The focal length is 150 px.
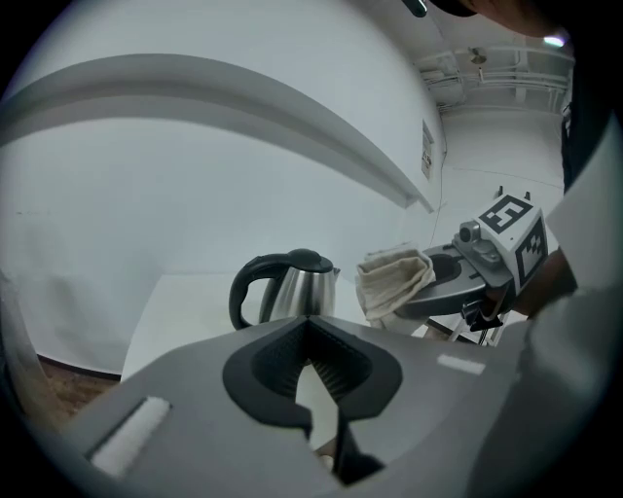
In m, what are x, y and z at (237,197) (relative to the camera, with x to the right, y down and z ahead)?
(-0.269, -0.183, 0.491)

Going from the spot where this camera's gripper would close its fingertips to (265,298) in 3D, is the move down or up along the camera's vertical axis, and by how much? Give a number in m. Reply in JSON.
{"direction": "down", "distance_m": 0.040}

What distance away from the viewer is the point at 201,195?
16.54 inches

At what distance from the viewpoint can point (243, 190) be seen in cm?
49.5

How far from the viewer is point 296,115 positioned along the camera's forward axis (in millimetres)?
478

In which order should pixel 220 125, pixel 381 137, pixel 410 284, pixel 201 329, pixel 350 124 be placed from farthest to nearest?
pixel 381 137
pixel 350 124
pixel 220 125
pixel 201 329
pixel 410 284

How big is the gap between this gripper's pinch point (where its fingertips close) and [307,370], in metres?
0.239

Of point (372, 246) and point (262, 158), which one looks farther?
point (372, 246)

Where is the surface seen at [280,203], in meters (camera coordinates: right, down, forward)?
(-0.124, -0.184, 0.592)

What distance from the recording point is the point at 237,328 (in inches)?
9.30

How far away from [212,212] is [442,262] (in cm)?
61.9

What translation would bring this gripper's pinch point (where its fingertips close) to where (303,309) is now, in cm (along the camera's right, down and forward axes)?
(-1.9, 4.6, 11.4)

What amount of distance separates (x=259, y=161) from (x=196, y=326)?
0.561m

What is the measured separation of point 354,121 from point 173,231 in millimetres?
812

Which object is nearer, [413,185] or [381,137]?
[381,137]

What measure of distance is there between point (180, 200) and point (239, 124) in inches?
13.45

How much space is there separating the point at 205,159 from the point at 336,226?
673 millimetres

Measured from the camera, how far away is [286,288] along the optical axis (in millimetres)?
228

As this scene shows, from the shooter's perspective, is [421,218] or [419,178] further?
[421,218]

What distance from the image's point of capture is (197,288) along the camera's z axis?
40.3 cm

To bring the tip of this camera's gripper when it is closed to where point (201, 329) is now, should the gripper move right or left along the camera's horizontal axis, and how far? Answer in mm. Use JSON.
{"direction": "left", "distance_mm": 259}

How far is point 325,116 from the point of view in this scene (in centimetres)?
45.7

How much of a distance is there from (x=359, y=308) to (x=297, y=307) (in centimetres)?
35.9

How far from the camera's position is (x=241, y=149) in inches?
17.42

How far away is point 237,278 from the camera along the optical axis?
0.719ft

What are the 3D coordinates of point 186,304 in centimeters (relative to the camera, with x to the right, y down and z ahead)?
(-34.2, 15.8, 31.9)

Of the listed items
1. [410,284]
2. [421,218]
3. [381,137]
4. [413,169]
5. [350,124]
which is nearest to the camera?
[410,284]
